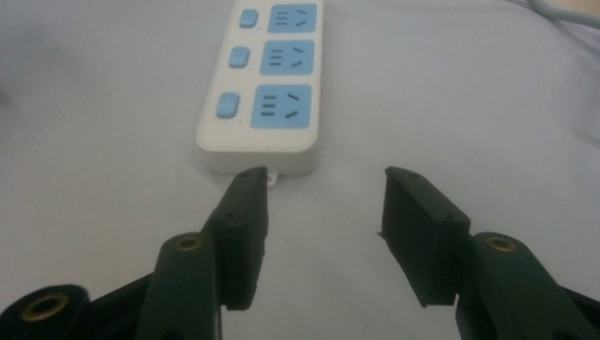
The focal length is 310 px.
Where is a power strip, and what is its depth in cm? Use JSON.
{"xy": [259, 119], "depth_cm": 18.1}
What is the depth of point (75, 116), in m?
0.230
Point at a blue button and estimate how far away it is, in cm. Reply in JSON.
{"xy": [229, 97], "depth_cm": 19.0}
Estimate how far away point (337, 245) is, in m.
0.173
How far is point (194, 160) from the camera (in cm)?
20.5
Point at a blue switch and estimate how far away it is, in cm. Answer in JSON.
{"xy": [241, 53], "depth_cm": 20.8}
